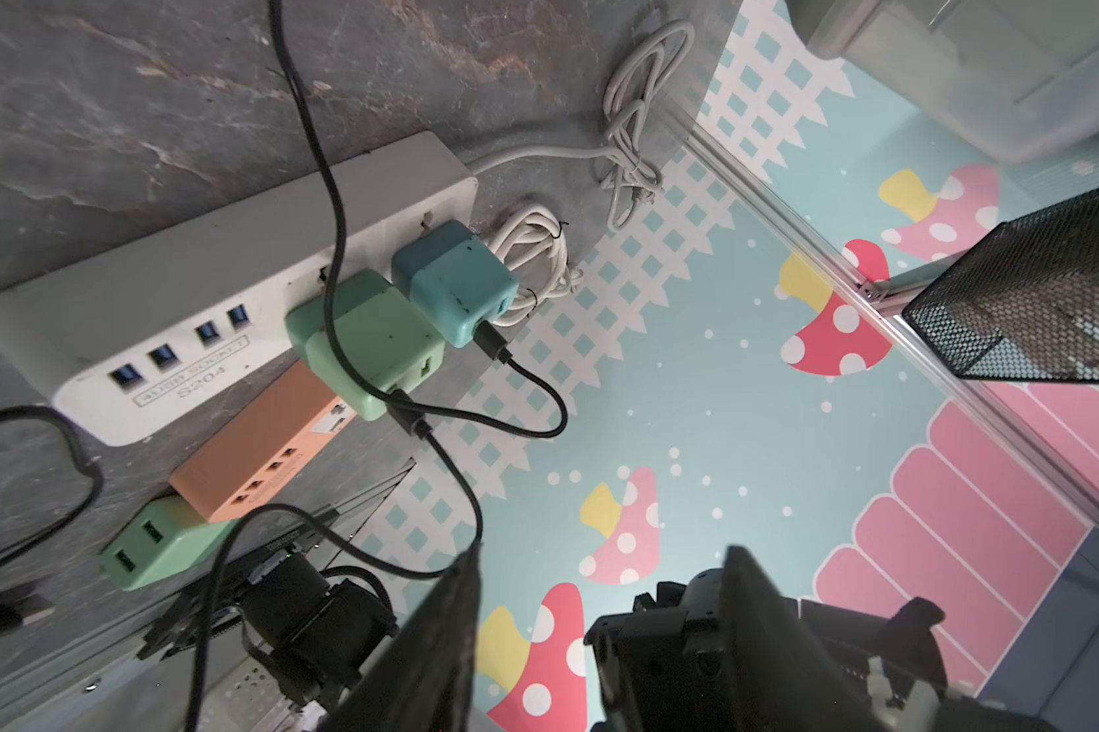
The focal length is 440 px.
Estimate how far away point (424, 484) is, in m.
0.758
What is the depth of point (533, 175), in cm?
34.4
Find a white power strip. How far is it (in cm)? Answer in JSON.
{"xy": [131, 333], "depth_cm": 12.5}
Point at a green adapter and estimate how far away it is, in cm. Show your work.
Position in the image: (166, 541)
Edges: (136, 515), (190, 567)
Size in the image = sqrt((190 - 136)^2 + (567 - 515)^2) = 75 px
True size: about 4.2 cm
Depth = focal length * true size / size in the image = 440 * 4.2 / 75 = 24.6 cm
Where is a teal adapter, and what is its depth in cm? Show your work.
Position in the image: (451, 276)
Edges: (418, 240), (491, 320)
Size in the image = sqrt((491 - 418)^2 + (320 - 240)^2) = 108 px
True size: about 4.9 cm
Depth = focal length * true size / size in the image = 440 * 4.9 / 108 = 20.0 cm
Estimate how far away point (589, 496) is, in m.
0.754
